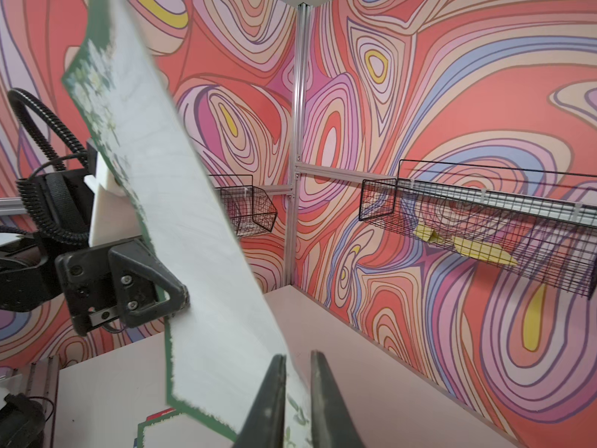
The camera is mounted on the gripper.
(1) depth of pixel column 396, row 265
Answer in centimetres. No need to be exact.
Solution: 73
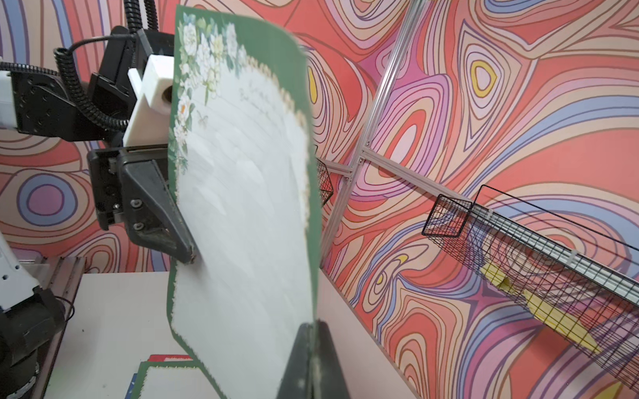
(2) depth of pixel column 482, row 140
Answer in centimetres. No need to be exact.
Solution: 65
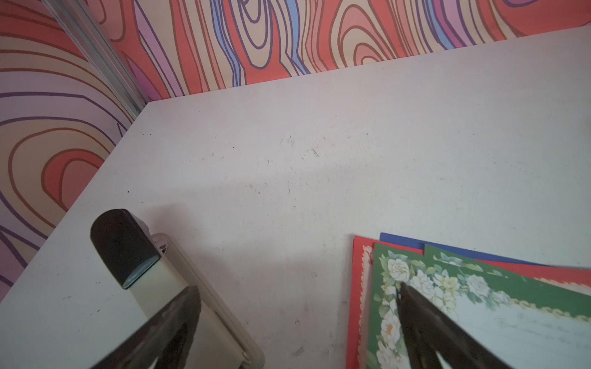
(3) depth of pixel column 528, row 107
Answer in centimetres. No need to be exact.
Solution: 26
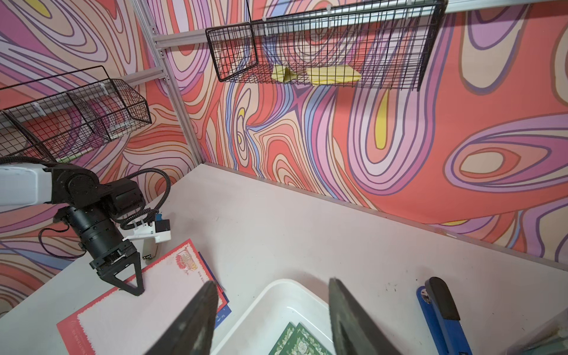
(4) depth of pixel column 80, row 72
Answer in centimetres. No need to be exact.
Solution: 56
